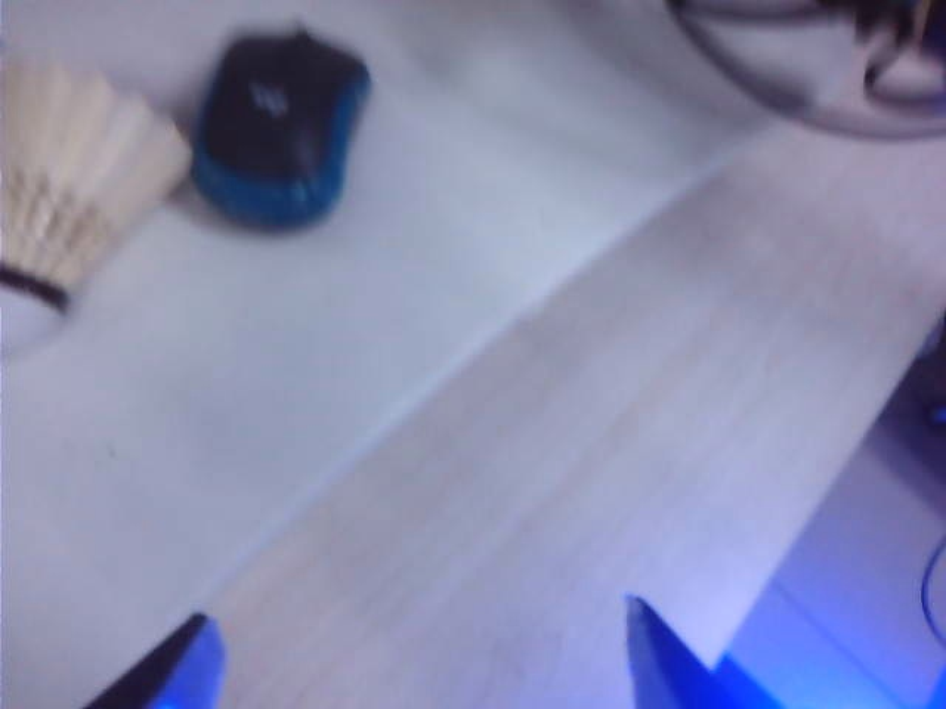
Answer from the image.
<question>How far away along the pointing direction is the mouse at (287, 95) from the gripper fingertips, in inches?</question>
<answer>7 in ahead.</answer>
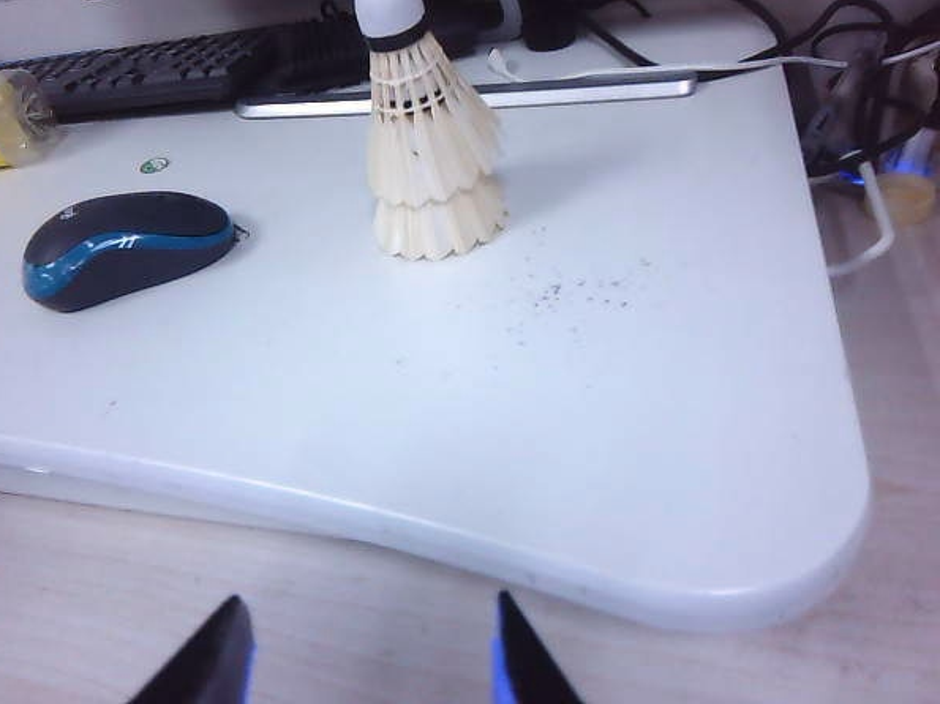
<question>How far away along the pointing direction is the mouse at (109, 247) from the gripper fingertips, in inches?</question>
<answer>9 in ahead.</answer>
